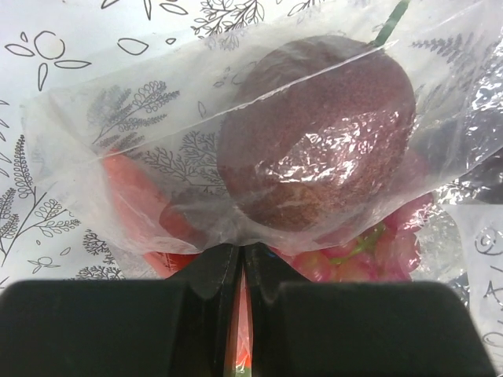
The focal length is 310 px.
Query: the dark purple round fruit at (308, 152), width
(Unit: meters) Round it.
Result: 0.06 meters
